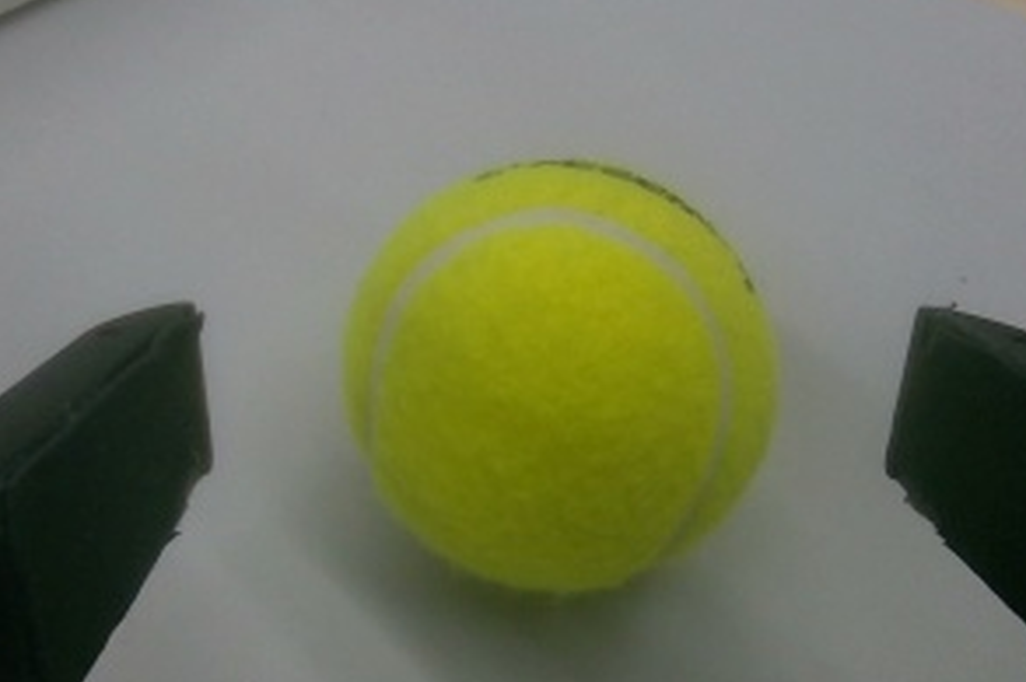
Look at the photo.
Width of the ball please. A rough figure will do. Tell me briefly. The ball: about 6 centimetres.
